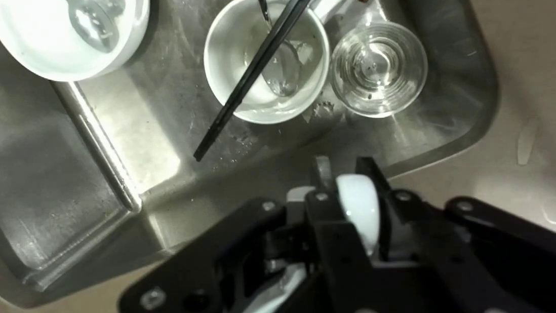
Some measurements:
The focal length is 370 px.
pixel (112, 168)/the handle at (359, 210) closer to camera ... The handle at (359, 210).
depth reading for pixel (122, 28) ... 37.8 cm.
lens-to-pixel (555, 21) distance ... 17.2 cm.
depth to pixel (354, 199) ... 13.3 cm.
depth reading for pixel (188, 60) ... 41.6 cm.
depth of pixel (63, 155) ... 42.4 cm.
